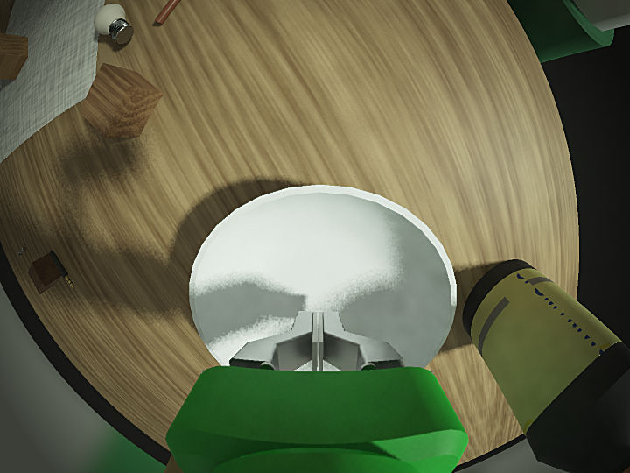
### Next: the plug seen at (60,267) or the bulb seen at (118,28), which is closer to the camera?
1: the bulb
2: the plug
1

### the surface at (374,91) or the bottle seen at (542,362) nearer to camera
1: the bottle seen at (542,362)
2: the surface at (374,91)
1

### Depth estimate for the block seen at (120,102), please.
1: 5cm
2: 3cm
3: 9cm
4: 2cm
3

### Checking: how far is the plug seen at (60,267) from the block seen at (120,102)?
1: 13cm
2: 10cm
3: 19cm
3

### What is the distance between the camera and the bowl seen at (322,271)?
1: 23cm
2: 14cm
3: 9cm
2

